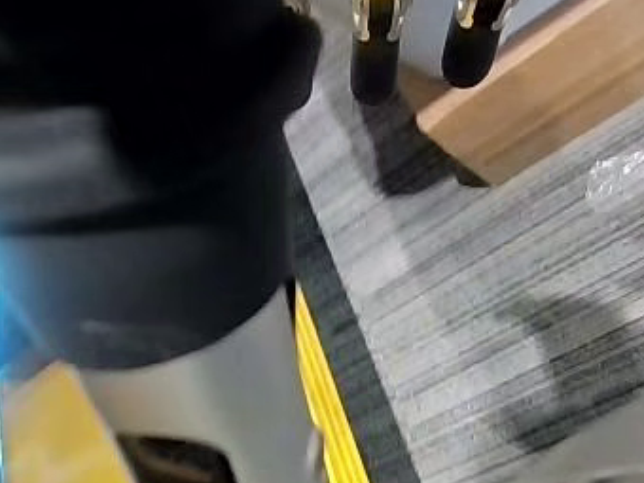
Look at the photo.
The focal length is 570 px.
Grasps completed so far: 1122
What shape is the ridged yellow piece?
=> A long, narrow strip
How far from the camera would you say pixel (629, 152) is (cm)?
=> 56.7 cm
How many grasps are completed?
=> 1122 grasps have been completed so far.
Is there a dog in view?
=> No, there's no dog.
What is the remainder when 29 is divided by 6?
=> It's 5
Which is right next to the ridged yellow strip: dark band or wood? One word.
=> Band
